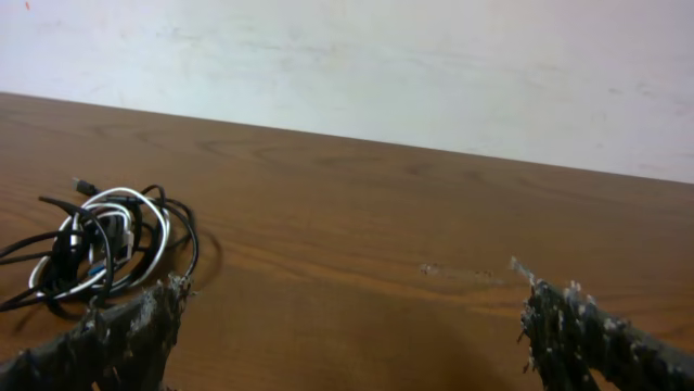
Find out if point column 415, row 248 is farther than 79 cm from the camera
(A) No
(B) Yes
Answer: A
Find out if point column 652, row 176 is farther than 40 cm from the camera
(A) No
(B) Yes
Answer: B
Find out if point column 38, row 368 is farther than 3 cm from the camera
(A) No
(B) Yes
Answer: B
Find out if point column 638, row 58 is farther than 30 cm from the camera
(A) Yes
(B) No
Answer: A
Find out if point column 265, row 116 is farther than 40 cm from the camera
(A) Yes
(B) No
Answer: A
